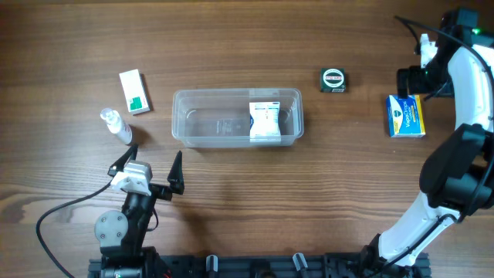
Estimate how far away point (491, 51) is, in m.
0.569
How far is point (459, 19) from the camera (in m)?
0.659
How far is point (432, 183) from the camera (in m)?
0.515
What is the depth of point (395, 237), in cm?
64.5
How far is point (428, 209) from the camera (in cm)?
54.9
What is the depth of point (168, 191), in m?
0.723
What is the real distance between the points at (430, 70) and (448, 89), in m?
0.082
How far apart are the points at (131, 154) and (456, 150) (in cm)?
59.4
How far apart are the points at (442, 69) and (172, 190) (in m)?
0.577
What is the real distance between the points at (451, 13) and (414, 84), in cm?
15.4
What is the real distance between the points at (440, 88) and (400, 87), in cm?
8.2
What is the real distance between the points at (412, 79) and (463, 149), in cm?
34.0
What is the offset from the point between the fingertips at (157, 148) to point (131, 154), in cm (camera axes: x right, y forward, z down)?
-5.6, 0.3, 1.2
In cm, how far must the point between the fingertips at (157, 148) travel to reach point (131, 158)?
6.0
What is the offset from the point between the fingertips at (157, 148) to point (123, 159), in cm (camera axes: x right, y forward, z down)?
-6.0, -3.3, 2.1
